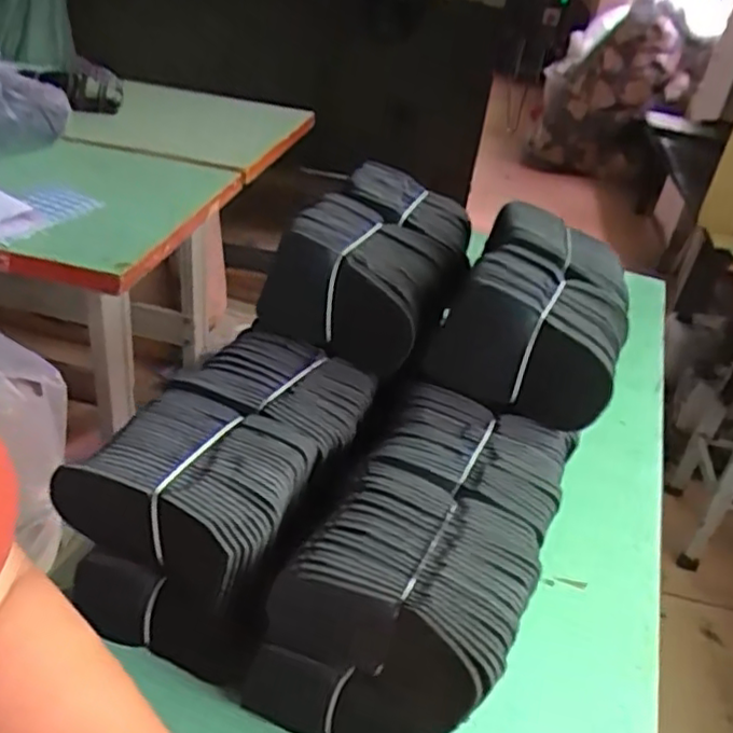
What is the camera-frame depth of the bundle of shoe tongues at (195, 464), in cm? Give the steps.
Opposite edges: (293, 340), (131, 556)
Physical size across the view ≈ 21.7 cm
Apparent size = sqrt((293 - 131)^2 + (556 - 340)^2) = 270 px
Focal length ≈ 700 px
Distance from the camera = focal length * physical size / apparent size = 700 * 21.7 / 270 = 56.3 cm
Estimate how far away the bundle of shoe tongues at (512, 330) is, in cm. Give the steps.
Opposite edges: (584, 233), (494, 412)
Physical size across the view ≈ 18.8 cm
Apparent size = sqrt((584 - 494)^2 + (412 - 233)^2) = 200 px
Distance from the camera = focal length * physical size / apparent size = 700 * 18.8 / 200 = 65.8 cm
